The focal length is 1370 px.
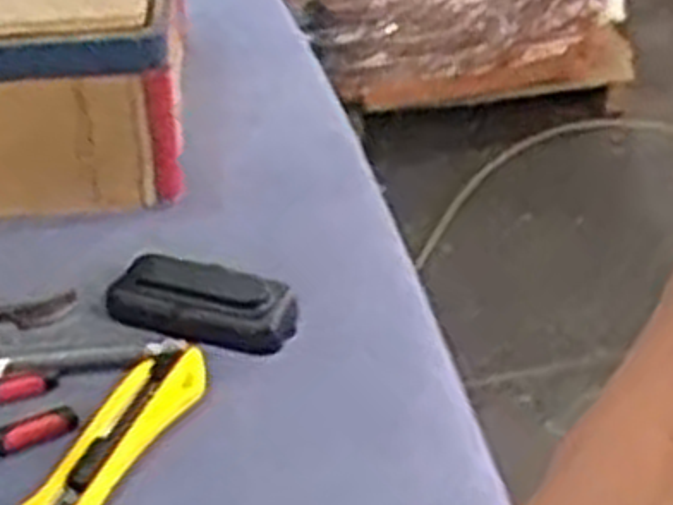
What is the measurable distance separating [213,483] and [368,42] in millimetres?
1518

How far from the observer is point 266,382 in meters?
0.76

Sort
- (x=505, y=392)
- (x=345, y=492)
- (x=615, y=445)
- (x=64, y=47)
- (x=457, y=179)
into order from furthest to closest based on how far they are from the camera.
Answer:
(x=457, y=179)
(x=505, y=392)
(x=64, y=47)
(x=345, y=492)
(x=615, y=445)

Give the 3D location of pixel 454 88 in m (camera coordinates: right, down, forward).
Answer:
(0.190, -0.264, 2.259)

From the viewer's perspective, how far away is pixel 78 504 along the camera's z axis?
2.211 ft

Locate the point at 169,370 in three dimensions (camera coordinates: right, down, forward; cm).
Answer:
(-9.1, 6.4, 74.8)

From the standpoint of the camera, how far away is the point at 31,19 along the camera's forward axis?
851 millimetres

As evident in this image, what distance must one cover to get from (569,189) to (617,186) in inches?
4.05

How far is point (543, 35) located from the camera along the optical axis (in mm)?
2124

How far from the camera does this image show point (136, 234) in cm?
86.2

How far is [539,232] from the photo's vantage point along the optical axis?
7.116ft

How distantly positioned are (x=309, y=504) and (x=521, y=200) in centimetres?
154.2

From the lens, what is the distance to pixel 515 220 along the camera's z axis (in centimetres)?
216.5

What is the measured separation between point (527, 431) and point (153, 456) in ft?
4.06

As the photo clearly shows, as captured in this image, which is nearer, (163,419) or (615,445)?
(615,445)

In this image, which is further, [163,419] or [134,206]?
[134,206]

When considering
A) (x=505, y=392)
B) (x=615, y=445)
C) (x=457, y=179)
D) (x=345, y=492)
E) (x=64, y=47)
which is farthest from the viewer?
(x=457, y=179)

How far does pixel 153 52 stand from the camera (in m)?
0.84

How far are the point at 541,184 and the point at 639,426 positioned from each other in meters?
1.92

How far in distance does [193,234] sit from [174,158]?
55 millimetres

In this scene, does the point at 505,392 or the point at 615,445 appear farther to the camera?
the point at 505,392

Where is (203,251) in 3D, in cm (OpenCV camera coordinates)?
(-8.2, 0.0, 84.8)

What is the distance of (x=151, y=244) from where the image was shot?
0.85 meters
